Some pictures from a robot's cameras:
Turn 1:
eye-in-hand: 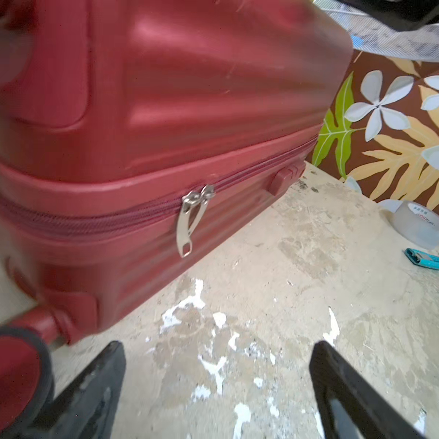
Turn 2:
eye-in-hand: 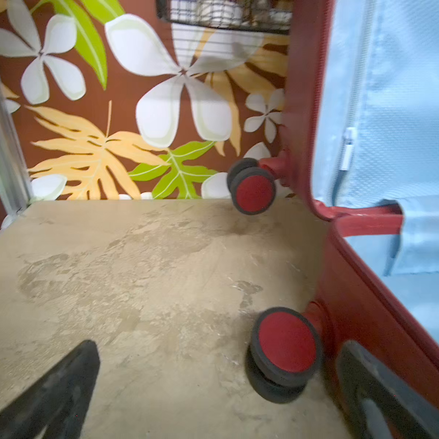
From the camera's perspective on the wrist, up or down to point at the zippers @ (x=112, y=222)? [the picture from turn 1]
up
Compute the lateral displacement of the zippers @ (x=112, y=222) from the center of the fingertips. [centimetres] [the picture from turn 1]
left by 5.3cm
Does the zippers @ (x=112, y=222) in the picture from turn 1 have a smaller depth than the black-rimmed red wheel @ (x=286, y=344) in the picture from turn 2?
yes
